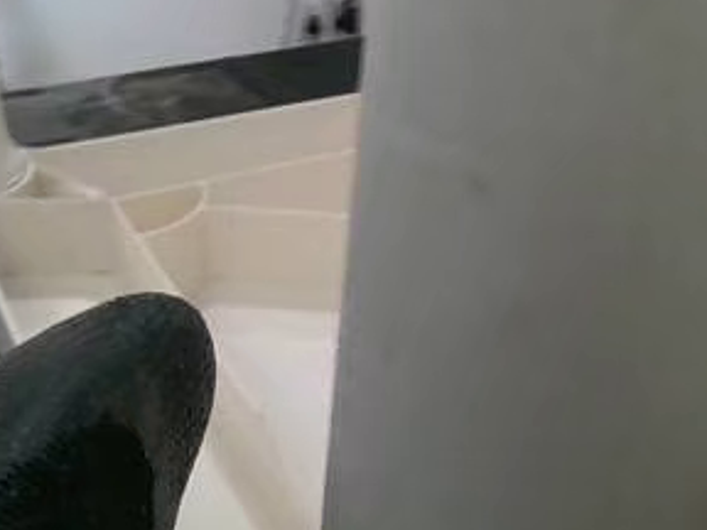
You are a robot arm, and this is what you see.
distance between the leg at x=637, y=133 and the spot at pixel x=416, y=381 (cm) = 2.3
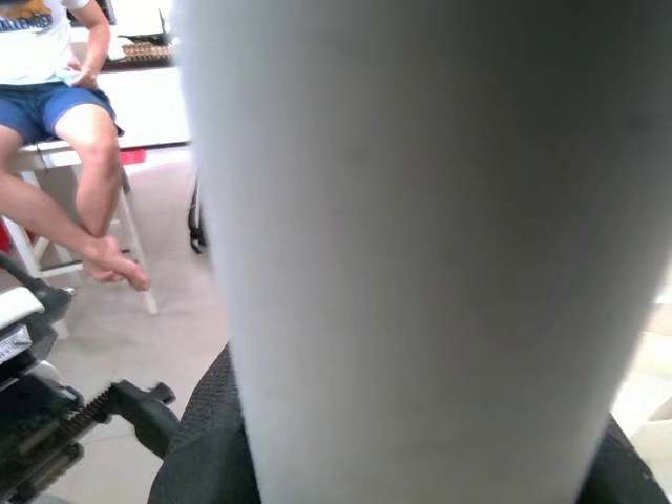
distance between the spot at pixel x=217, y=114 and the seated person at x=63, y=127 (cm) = 130.5
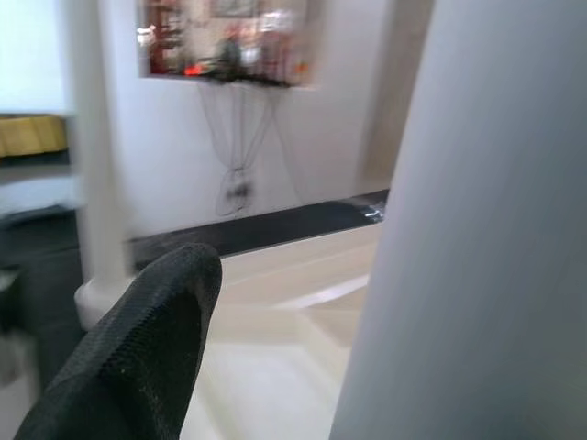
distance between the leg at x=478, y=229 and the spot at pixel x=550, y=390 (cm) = 2.2
